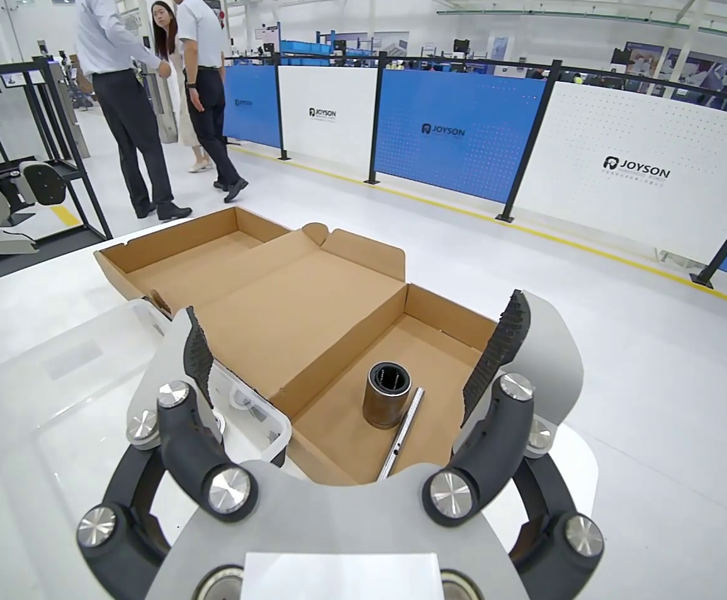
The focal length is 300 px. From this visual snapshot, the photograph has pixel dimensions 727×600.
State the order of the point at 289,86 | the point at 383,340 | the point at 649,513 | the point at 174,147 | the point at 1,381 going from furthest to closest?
the point at 174,147 > the point at 289,86 > the point at 649,513 > the point at 383,340 > the point at 1,381

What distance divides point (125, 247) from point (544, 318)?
0.714 meters

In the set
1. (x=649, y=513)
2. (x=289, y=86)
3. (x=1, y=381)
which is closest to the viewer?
(x=1, y=381)

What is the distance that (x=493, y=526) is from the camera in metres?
0.318

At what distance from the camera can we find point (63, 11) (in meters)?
3.794

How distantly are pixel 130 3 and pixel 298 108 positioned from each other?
13.257 ft

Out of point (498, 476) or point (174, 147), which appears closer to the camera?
point (498, 476)

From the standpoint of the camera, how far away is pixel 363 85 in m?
2.777

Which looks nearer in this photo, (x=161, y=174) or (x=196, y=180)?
(x=161, y=174)

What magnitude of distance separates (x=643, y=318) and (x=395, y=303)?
1.952 metres

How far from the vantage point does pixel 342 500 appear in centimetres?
6.2

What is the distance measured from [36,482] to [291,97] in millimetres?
3868

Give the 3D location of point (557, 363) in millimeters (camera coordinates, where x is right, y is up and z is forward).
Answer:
(53, -18, 86)

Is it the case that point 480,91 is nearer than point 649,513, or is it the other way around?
point 649,513

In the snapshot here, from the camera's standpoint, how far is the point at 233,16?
491.0 cm

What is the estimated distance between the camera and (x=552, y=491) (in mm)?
77

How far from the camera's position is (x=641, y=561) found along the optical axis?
0.840 m

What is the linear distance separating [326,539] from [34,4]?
23.961ft

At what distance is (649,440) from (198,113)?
3318mm

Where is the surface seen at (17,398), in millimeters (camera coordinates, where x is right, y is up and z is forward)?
(-394, -112, 313)

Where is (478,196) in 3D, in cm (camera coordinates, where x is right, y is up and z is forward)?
(99.6, 92.6, 275.3)

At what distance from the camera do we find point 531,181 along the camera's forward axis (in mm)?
2477

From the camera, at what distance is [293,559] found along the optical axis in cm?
5.3
